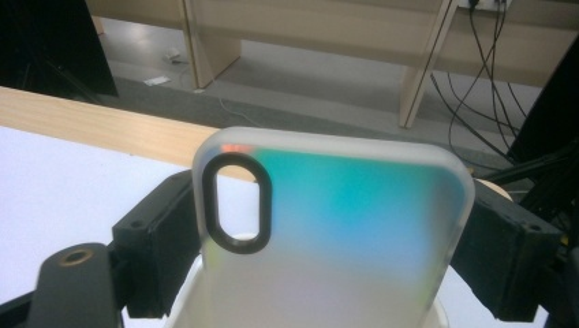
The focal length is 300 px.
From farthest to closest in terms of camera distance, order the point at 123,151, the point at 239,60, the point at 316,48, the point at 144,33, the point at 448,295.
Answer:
the point at 144,33 → the point at 239,60 → the point at 316,48 → the point at 123,151 → the point at 448,295

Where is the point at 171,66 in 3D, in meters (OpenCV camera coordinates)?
(-0.771, -0.639, 1.930)

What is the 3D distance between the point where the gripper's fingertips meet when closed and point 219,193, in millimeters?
188

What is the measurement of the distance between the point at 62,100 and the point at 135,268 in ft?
1.543

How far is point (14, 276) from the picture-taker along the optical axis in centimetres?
21.2

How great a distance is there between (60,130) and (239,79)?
1558 mm

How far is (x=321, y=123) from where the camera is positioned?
1535mm

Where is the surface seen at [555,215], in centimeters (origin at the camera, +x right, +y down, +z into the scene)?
(92.9, 17.9, 103.1)

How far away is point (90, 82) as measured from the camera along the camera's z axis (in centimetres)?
131.8

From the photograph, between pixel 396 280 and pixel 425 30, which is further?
pixel 425 30

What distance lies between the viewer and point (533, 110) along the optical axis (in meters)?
1.003

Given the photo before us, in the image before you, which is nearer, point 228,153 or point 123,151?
point 228,153

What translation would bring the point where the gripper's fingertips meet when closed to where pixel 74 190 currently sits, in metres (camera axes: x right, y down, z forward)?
(-0.210, 0.018, 0.163)

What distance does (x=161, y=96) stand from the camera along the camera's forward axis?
1647 millimetres

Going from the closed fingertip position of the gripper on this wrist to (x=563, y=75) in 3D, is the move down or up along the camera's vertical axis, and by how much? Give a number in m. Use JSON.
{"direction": "up", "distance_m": 0.275}

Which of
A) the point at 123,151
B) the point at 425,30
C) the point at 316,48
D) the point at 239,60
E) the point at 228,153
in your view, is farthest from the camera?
the point at 239,60

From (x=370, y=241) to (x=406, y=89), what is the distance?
1721 mm

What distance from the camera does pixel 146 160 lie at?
312 millimetres

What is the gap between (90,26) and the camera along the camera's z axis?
117.2cm

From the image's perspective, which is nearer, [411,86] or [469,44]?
[469,44]

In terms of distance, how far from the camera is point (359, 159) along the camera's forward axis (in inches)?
2.65

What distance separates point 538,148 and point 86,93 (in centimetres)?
181.7

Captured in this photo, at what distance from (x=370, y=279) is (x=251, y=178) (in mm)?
237

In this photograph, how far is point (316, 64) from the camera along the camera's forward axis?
2.079 meters

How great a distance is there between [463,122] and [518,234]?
1.800 meters

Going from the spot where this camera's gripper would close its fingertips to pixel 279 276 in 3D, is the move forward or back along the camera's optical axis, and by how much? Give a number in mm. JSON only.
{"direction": "back", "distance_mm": 28}

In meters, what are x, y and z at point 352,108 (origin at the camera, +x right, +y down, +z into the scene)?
(0.357, -0.312, 1.671)
